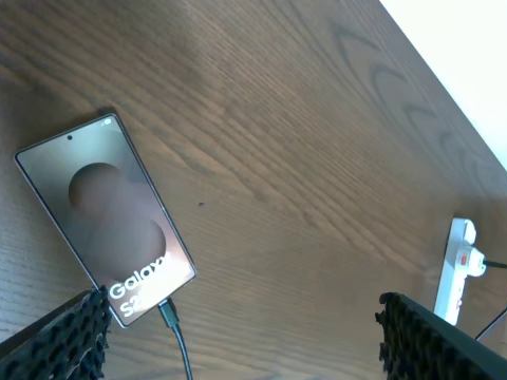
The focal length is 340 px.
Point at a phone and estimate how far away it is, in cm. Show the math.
Location: (83, 169)
Opposite edges: (63, 133), (165, 298)
Size in pixels = sqrt((165 - 63)^2 + (298 - 133)^2) = 194 px
Real size: about 15.9 cm
Depth = focal length * real size / size in pixels = 340 * 15.9 / 194 = 27.9 cm
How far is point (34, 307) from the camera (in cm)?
25.0
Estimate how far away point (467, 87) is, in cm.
63.2
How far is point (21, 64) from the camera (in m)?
0.239
